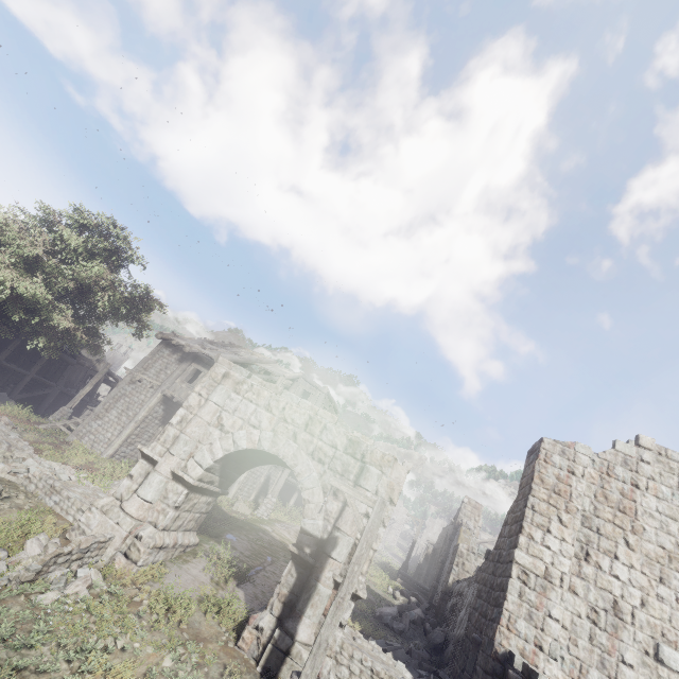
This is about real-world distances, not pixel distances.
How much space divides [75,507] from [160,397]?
965cm

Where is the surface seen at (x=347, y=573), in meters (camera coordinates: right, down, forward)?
(0.17, 4.98, 7.23)

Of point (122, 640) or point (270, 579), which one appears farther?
point (270, 579)

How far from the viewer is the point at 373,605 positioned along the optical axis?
1528 cm

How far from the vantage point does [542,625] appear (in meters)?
8.18

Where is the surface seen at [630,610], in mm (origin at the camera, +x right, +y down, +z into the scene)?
(7157, 6662, 8344)

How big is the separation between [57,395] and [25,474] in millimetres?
23519

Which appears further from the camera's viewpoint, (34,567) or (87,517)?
(87,517)

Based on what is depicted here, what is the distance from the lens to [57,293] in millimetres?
20969

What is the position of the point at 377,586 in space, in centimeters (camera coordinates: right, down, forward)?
(202, 1321, 1819)

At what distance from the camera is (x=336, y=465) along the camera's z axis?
10.3 meters

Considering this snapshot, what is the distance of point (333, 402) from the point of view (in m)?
25.5

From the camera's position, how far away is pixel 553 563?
8.75 metres

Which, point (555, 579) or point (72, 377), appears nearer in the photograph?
point (555, 579)

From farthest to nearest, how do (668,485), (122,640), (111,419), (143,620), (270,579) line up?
(111,419), (270,579), (668,485), (143,620), (122,640)

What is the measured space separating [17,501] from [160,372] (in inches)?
436

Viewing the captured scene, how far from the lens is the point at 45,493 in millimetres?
10797

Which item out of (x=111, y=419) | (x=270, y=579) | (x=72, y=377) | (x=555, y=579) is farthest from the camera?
(x=72, y=377)

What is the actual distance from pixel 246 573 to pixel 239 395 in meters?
5.79

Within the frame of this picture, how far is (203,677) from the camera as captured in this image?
6988mm

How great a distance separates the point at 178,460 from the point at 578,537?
38.1 ft

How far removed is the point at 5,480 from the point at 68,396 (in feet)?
76.0

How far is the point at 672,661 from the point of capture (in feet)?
25.5
